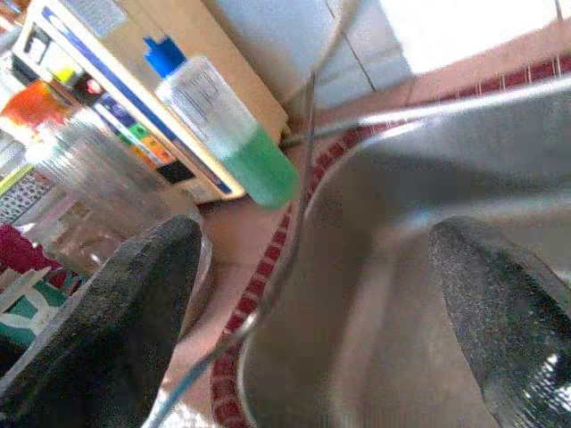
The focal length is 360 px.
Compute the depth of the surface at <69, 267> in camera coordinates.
48.9 centimeters
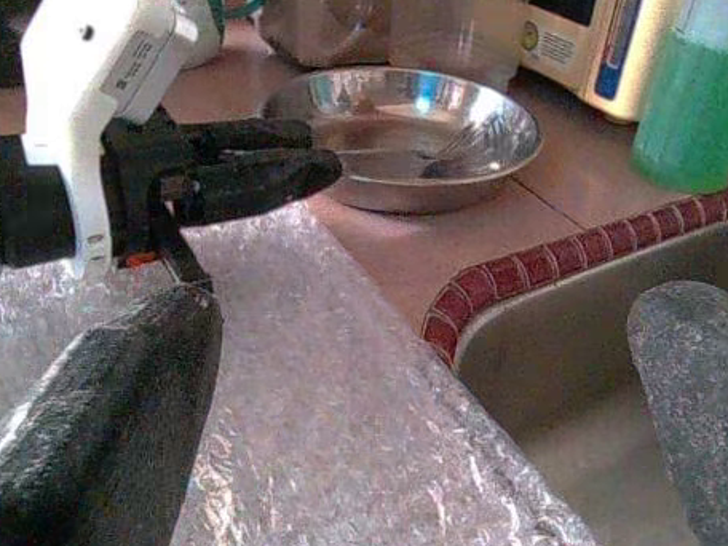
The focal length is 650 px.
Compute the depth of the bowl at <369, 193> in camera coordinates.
32.0 centimeters
